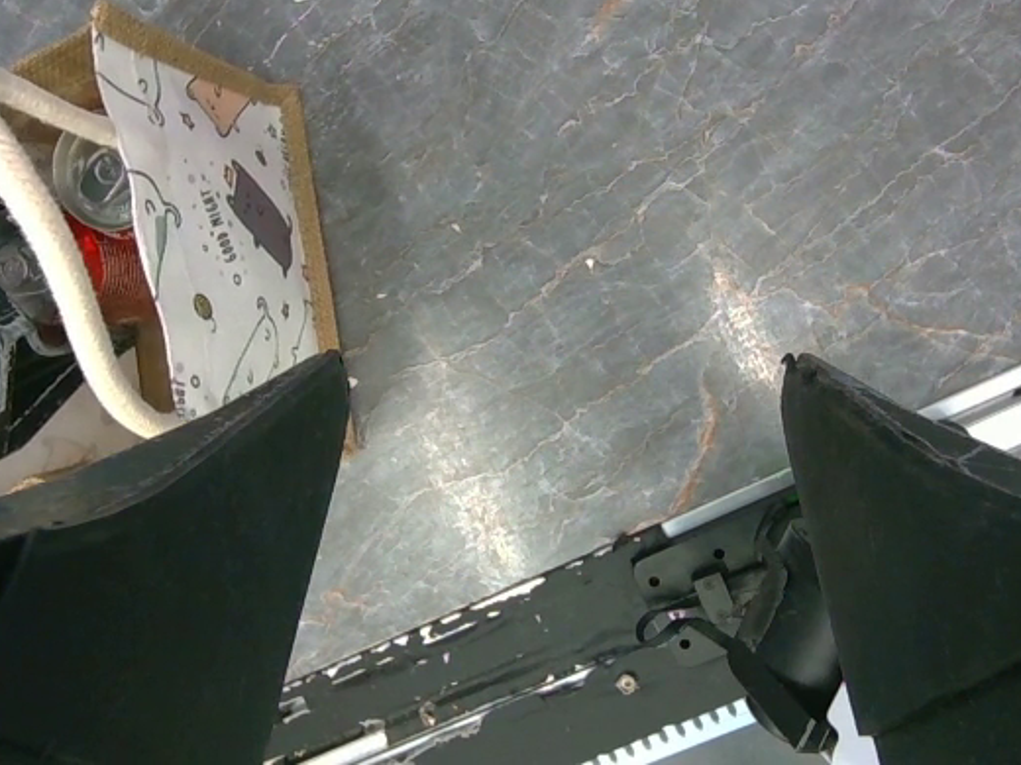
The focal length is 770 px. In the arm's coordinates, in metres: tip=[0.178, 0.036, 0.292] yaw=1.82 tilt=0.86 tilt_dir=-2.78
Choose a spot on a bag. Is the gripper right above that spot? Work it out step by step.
Bag: at (197, 216)
Going straight down, the gripper lands at: (631, 308)
Error right in the image ≈ -0.180 m
Error up in the image ≈ 0.044 m
Image right, in the arm's axes = (cos(yaw), sin(yaw)) = (cos(1.82), sin(1.82)) = (-0.247, 0.969)
Image up, in the arm's axes = (-sin(yaw), cos(yaw)) = (-0.969, -0.247)
Move = error right × image right + error up × image up = -0.180 × (-0.247, 0.969) + 0.044 × (-0.969, -0.247) = (0.002, -0.185) m
Goal = tip + move = (0.178, 0.036) + (0.002, -0.185) = (0.180, -0.149) m
Length of the move = √(0.002² + (-0.185)²) = 0.185 m
Lined up (within 0.02 m)? 0.185 ≥ 0.02, so no
